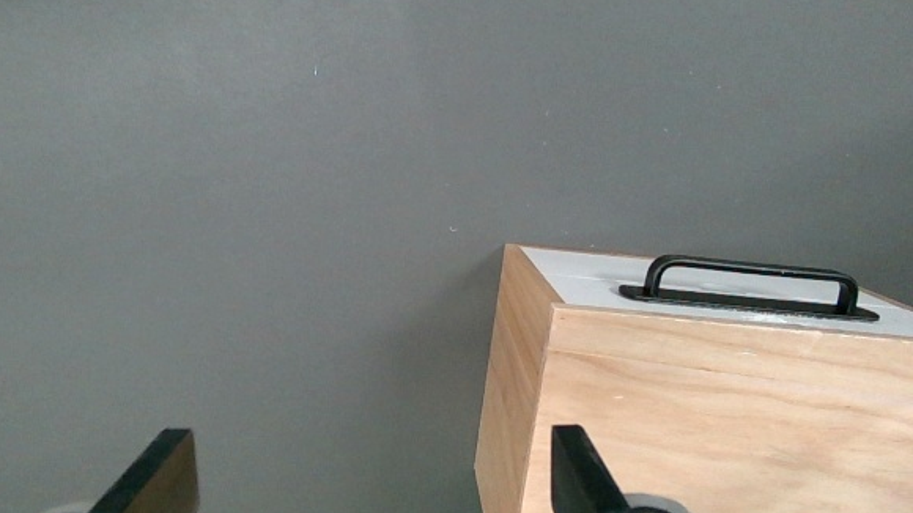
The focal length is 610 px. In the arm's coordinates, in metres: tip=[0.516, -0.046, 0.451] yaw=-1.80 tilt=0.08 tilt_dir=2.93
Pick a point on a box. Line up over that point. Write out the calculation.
Box: at (753, 417)
Spot straight below the gripper: (403, 221)
Error right in the image ≈ 0.251 m
Error up in the image ≈ -0.119 m
Image right, in the arm's axes = (cos(yaw), sin(yaw)) = (cos(-1.80), sin(-1.80)) = (-0.227, -0.974)
Image up, in the arm's axes = (-sin(yaw), cos(yaw)) = (0.974, -0.227)
Move = error right * image right + error up * image up = 0.251 * (-0.227, -0.974) + (-0.119) * (0.974, -0.227) = (-0.173, -0.217) m
Goal = tip + move = (0.516, -0.046) + (-0.173, -0.217) = (0.343, -0.263) m
Distance to move = sqrt((-0.173)^2 + (-0.217)^2) = 0.278 m
Lined up already (within 0.02 m)? 0.278 >= 0.02, so no
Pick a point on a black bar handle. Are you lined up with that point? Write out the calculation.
Black bar handle: at (718, 265)
Spot straight below the gripper: (403, 221)
Error right in the image ≈ 0.240 m
Error up in the image ≈ -0.016 m
Image right, in the arm's axes = (cos(yaw), sin(yaw)) = (cos(-1.80), sin(-1.80)) = (-0.227, -0.974)
Image up, in the arm's axes = (-sin(yaw), cos(yaw)) = (0.974, -0.227)
Move = error right * image right + error up * image up = 0.240 * (-0.227, -0.974) + (-0.016) * (0.974, -0.227) = (-0.070, -0.230) m
Goal = tip + move = (0.516, -0.046) + (-0.070, -0.230) = (0.446, -0.276) m
Distance to move = sqrt((-0.070)^2 + (-0.230)^2) = 0.240 m
Lined up (within 0.02 m)? 0.240 >= 0.02, so no
